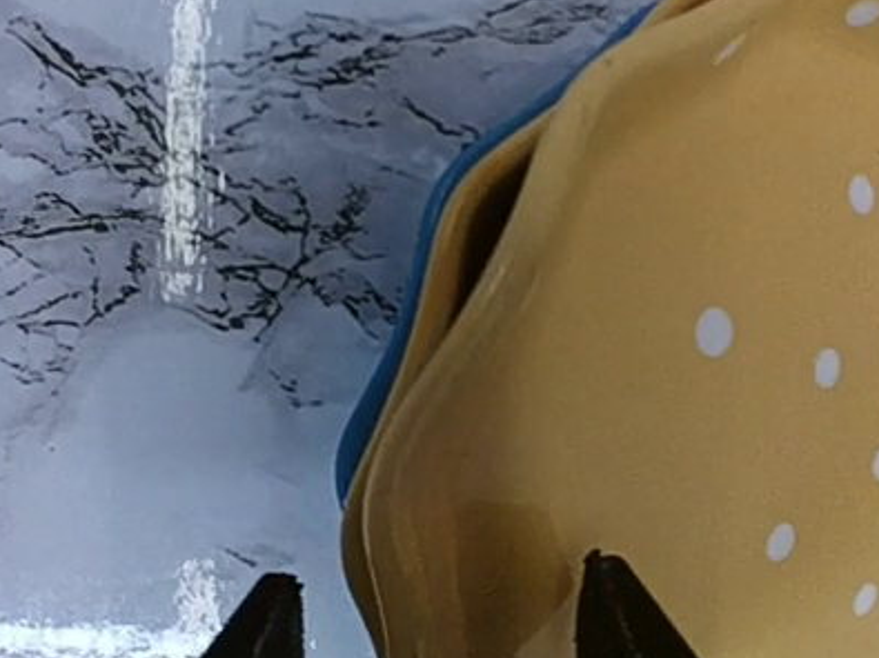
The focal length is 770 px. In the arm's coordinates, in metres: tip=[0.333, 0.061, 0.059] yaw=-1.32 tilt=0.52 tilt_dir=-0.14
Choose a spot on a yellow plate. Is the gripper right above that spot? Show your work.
Yellow plate: at (782, 350)
Going straight down, the gripper lands at: (432, 605)
Gap right in the picture ≈ 0.057 m
Gap up in the picture ≈ 0.031 m
Picture right, in the arm's axes = (cos(yaw), sin(yaw)) = (cos(-1.32), sin(-1.32)) = (0.248, -0.969)
Picture up, in the arm's axes = (-sin(yaw), cos(yaw)) = (0.969, 0.248)
Move = gap right × picture right + gap up × picture up = 0.057 × (0.248, -0.969) + 0.031 × (0.969, 0.248) = (0.044, -0.048) m
New position = tip + move = (0.333, 0.061) + (0.044, -0.048) = (0.377, 0.013) m
Length of the move = √(0.044² + (-0.048)²) = 0.065 m
Lined up (within 0.02 m)? 0.065 ≥ 0.02, so no
